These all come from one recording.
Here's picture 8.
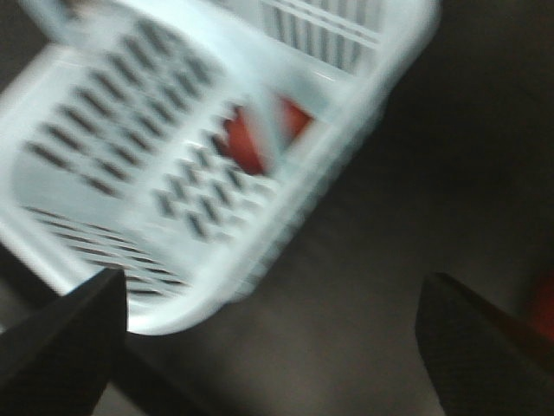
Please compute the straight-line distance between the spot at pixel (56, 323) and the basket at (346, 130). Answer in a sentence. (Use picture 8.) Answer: It comes to 19.4cm.
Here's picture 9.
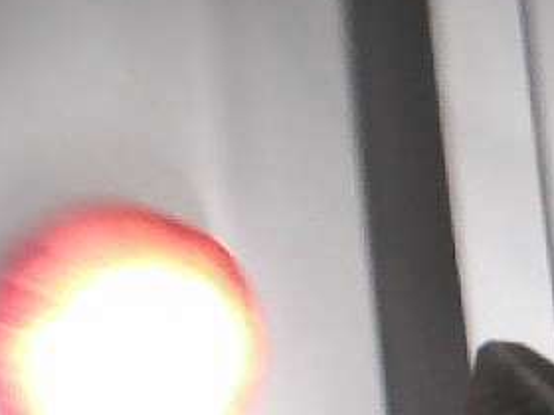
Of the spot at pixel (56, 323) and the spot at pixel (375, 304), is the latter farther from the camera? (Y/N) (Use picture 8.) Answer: Y
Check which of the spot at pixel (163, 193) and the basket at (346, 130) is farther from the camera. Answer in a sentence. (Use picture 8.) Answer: The more distant is the spot at pixel (163, 193).
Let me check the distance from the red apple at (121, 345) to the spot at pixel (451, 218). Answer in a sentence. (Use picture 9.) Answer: It comes to 9.5cm.
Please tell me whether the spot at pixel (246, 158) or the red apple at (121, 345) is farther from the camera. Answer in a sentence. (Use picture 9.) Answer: My answer is the spot at pixel (246, 158).
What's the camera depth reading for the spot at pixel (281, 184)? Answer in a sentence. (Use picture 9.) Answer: It's 32.7cm away.
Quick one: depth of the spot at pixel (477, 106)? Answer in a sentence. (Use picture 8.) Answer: I'd estimate 39.3cm.
